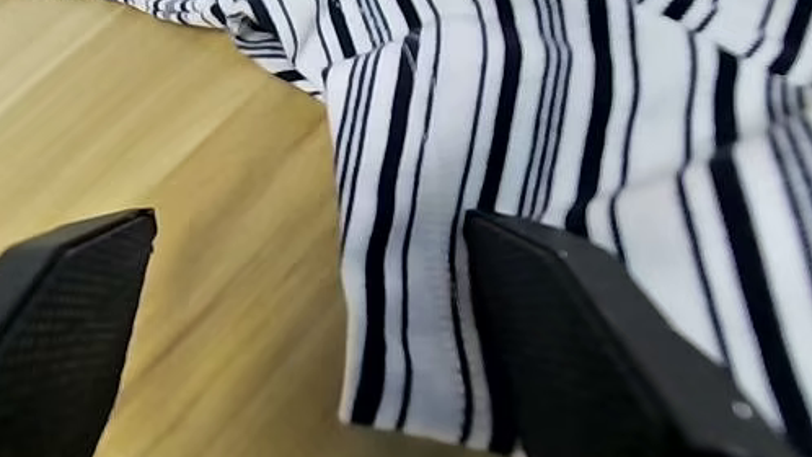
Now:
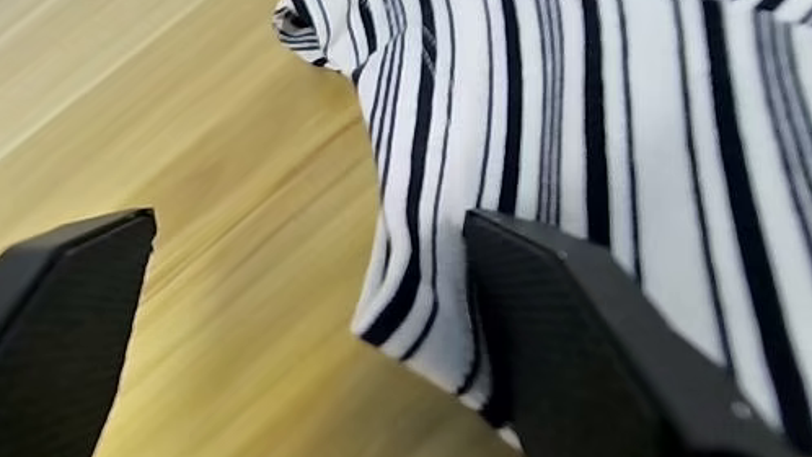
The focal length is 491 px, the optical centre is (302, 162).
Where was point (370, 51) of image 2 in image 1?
moved
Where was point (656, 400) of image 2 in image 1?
on the gripper
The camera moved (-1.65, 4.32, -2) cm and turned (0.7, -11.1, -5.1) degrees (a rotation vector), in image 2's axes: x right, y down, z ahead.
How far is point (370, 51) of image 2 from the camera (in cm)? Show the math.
In image 1: it moved, so can't triangulate
Estimated depth ≈ 13.2 cm
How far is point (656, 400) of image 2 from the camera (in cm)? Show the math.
In image 1: it moves with the camera, so can't triangulate
Estimated depth ≈ 4.9 cm
